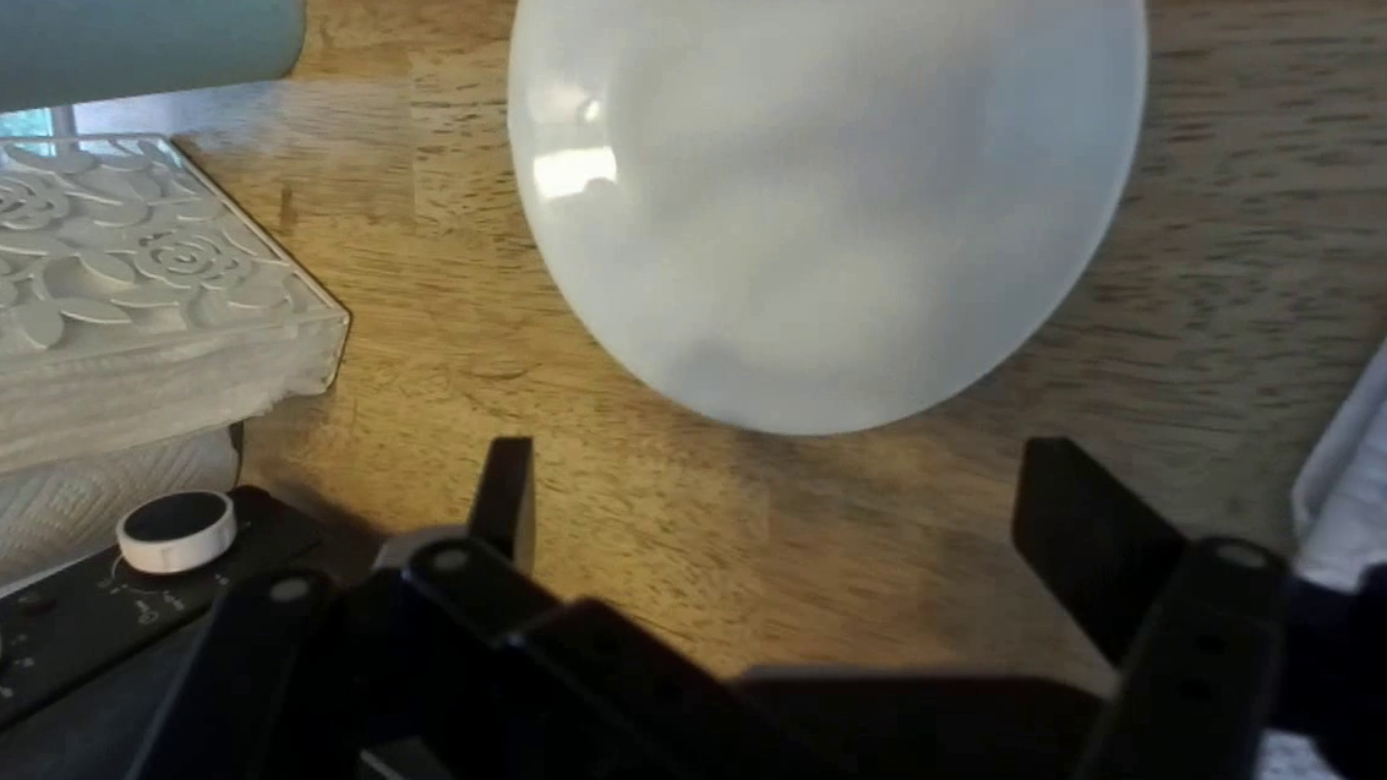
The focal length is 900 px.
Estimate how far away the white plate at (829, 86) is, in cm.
24.8
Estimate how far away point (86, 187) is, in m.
0.376
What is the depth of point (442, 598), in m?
0.107
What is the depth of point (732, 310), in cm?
25.8
